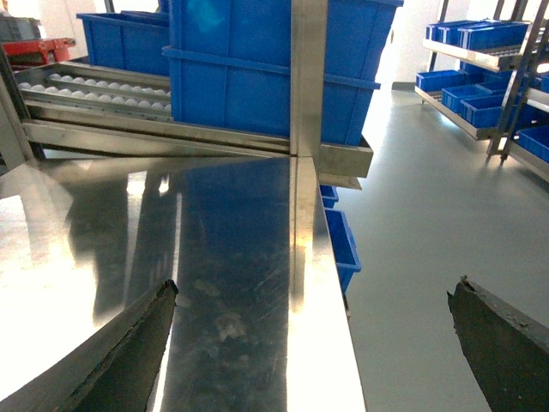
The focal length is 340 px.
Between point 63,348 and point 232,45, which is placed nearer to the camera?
point 63,348

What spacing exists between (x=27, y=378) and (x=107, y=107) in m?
0.80

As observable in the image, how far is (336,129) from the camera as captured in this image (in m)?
0.81

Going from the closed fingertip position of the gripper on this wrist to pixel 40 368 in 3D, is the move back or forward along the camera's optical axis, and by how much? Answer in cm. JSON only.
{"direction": "forward", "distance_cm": 20.6}

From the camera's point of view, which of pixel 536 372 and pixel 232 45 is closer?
pixel 536 372

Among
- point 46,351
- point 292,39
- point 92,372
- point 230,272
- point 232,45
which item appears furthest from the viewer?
point 232,45

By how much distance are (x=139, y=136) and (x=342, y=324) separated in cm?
62.3

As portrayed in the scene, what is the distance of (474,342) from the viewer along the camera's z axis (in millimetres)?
89

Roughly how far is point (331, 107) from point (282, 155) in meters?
0.16

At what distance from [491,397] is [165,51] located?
0.81 m

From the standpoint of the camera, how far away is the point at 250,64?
73.5 centimetres

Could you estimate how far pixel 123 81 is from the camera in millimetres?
1139

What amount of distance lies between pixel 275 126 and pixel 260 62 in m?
0.14

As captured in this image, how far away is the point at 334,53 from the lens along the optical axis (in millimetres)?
727

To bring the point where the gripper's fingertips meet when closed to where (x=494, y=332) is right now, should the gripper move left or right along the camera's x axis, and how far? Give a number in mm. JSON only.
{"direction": "right", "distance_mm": 41}

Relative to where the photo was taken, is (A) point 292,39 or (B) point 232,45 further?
(B) point 232,45

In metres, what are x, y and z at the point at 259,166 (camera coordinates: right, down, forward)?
(-0.042, -0.100, 0.720)

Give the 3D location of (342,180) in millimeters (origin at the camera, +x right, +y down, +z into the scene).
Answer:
(156, -84, 850)

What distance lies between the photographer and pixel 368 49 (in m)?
0.72

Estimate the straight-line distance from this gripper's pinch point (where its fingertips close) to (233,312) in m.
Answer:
0.29

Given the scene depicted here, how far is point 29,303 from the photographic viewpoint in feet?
1.23

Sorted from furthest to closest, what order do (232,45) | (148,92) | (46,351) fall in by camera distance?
(148,92) → (232,45) → (46,351)

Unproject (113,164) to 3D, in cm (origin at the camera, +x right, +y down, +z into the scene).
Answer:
(-35.2, -10.7, 73.0)

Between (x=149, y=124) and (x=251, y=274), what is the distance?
51.2cm

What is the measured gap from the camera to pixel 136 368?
0.08 metres

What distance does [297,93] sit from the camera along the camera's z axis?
68.3 cm

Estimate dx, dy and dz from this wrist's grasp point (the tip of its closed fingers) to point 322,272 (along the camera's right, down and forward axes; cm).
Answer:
(4.4, 4.9, 32.9)
